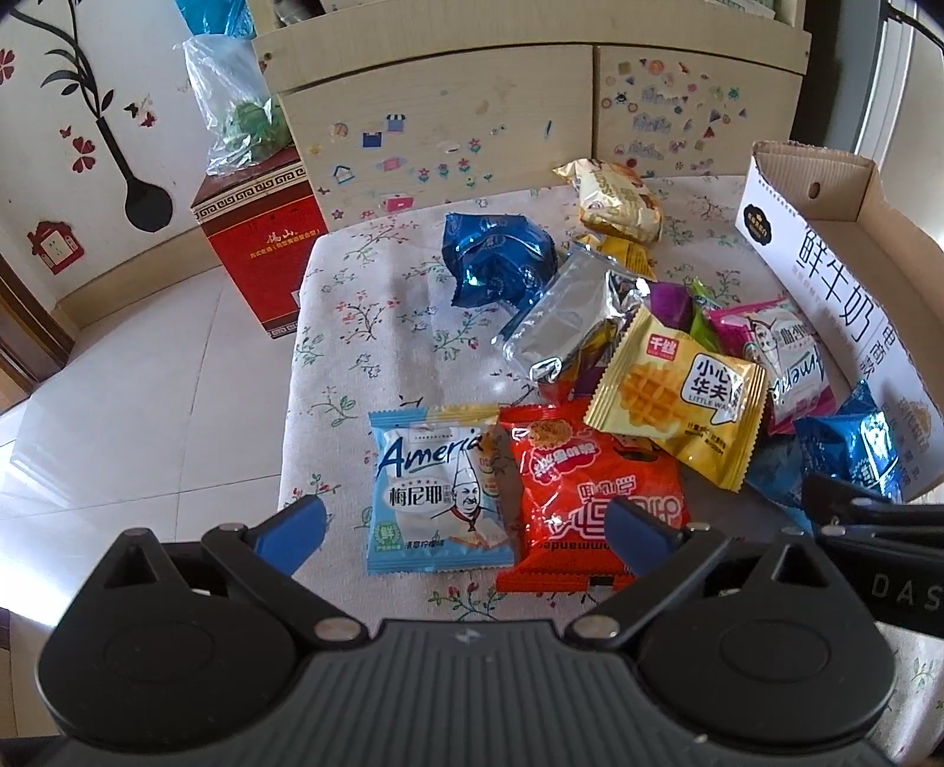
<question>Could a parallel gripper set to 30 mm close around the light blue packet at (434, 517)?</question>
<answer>no</answer>
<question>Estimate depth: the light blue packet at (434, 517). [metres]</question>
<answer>0.204 m</answer>
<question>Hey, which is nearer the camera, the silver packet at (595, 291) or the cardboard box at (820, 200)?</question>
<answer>the silver packet</answer>
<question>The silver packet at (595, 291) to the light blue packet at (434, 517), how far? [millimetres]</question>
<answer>139 mm</answer>
